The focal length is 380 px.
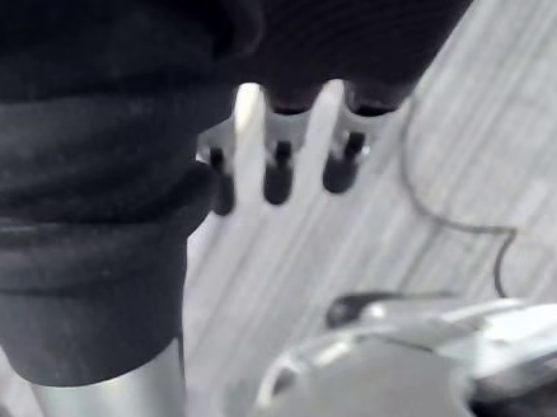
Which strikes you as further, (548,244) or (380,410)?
(548,244)

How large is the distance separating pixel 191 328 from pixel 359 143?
0.575 m

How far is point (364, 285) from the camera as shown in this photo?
0.585m

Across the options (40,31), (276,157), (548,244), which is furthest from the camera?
(548,244)

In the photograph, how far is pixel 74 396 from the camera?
0.058 meters

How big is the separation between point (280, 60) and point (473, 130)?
0.572m

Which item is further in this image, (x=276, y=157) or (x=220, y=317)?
(x=220, y=317)

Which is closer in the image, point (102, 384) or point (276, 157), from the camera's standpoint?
point (102, 384)

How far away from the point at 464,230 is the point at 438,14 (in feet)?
1.760

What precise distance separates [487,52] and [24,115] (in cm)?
67.6

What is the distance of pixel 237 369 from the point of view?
61.4 cm

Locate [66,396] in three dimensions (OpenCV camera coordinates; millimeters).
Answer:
(-35, 31, 58)

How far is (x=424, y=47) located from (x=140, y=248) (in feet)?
0.254

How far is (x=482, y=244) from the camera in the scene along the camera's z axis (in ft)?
1.808

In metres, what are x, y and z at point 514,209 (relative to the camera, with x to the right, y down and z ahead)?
(0.319, 0.003, 0.549)

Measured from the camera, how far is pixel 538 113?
56.4 centimetres

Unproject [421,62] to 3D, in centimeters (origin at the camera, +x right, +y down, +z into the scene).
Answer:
(3.4, -3.4, 9.9)

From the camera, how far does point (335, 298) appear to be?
1.947 ft

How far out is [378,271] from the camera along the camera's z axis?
584 mm

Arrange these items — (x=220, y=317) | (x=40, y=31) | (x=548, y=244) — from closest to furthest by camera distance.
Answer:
(x=40, y=31), (x=548, y=244), (x=220, y=317)

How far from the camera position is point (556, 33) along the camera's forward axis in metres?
0.576

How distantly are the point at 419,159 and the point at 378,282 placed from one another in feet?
0.633

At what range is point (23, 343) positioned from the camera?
54 millimetres
